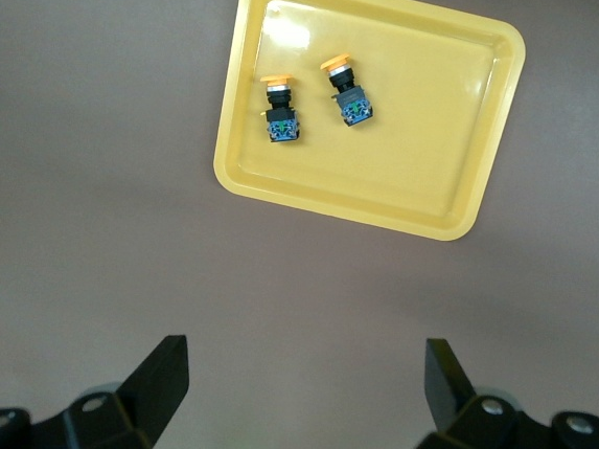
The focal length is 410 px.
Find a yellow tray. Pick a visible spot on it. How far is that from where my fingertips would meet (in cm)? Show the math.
Where the fingertips would meet: at (310, 346), depth ≈ 16.4 cm
Yellow tray: at (439, 187), depth ≈ 52.4 cm
Ahead = object depth - fingertip depth = 52.4 - 16.4 = 36.0 cm
Right of the fingertips ≈ 14.3 cm
Down from the fingertips ≈ -7.5 cm
Straight-line distance = √(ahead² + right² + down²) = √(36.0² + 14.3² + (-7.5)²) = 39.5 cm
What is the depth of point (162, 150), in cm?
52.8
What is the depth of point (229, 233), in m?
0.549
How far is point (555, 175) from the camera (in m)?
0.514
